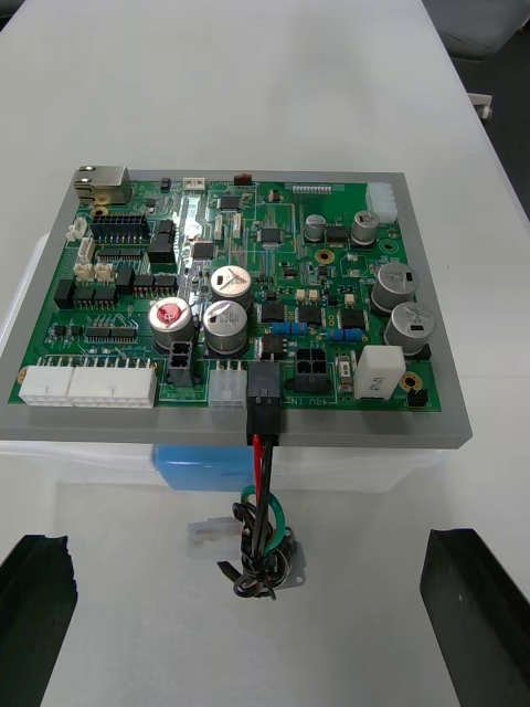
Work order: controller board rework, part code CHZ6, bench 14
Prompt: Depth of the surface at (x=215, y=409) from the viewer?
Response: 17.0 cm

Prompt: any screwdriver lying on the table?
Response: No, there's no screwdriver in view.

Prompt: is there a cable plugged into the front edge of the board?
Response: Yes, a black connector with wires is plugged in there.

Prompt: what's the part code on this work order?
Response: The part code is CHZ6.

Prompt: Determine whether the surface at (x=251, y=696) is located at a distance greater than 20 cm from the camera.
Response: yes

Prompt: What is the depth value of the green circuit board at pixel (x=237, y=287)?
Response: 18.1 cm

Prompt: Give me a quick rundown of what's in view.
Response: A green circuit board on a grey plate is propped up on a clear container with something blue below it, all on a white table. The board carries round silver capacitors, chips and black and white connectors, and a cable bundle with red, black and green wires hangs off its front edge. Two dark gripper fingers show at the bottom corners.

